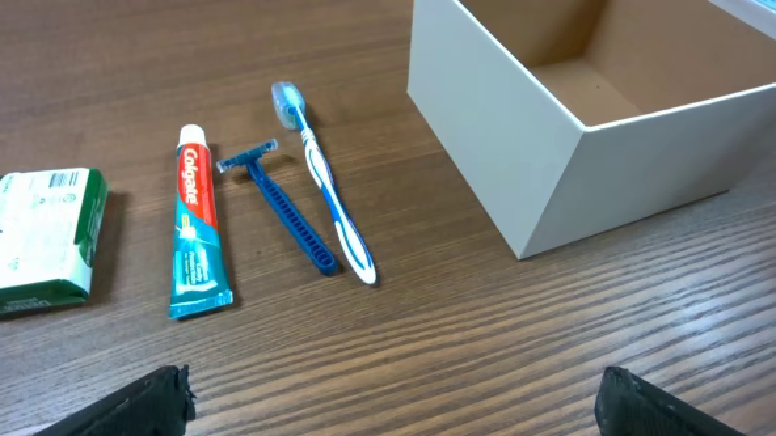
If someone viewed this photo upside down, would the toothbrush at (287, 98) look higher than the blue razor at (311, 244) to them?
No.

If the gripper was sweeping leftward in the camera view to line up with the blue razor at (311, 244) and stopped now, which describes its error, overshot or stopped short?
Stopped short.

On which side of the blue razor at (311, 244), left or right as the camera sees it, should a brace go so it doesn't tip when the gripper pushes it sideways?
Left.

